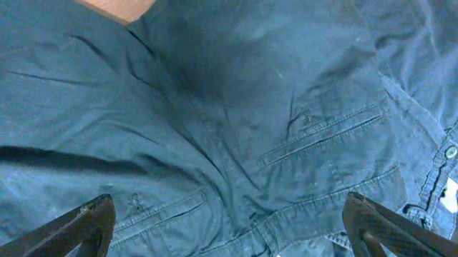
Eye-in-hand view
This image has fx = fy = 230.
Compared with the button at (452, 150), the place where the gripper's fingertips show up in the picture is lower.
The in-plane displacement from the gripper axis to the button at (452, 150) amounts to 0.286 meters to the right and 0.078 meters down.
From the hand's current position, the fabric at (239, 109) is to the right.
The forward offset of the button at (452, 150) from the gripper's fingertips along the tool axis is 0.185 meters.
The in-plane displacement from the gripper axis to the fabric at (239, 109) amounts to 0.015 meters to the right and 0.031 meters down.
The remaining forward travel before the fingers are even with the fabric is 0.207 meters.
